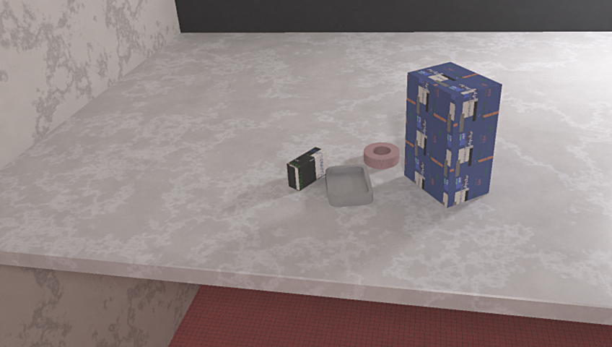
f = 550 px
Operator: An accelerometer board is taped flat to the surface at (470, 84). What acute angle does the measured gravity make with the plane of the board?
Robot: 90 degrees
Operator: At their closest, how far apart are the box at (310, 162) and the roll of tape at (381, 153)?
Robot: 71 mm
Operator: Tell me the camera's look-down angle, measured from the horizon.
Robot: 31 degrees
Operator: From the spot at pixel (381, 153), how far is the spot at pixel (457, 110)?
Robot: 244 mm
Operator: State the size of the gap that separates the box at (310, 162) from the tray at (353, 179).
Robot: 7 mm
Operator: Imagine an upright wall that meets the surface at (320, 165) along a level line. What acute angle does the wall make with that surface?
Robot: 0 degrees
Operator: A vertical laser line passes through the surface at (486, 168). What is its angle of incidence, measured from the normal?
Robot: 90 degrees
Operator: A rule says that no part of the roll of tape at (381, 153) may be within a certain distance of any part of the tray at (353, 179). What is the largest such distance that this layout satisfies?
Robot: 24 mm
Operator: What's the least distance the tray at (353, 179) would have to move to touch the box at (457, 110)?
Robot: 60 mm
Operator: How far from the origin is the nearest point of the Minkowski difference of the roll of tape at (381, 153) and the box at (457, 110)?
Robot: 33 mm
